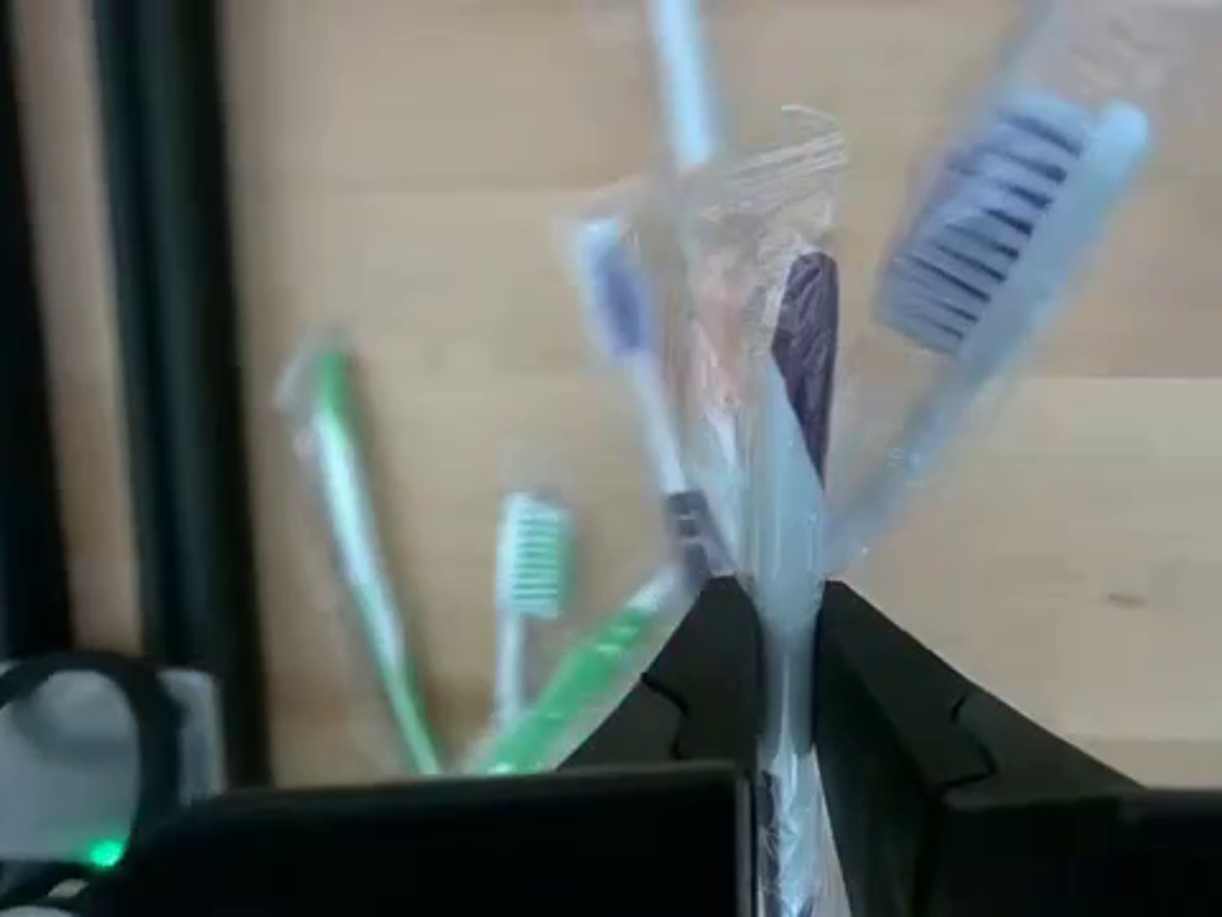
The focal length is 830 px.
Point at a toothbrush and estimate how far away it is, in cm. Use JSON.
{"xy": [319, 370], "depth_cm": 21.3}
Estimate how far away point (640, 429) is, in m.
0.207
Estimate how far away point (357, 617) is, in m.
0.221
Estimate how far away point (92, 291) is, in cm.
21.4
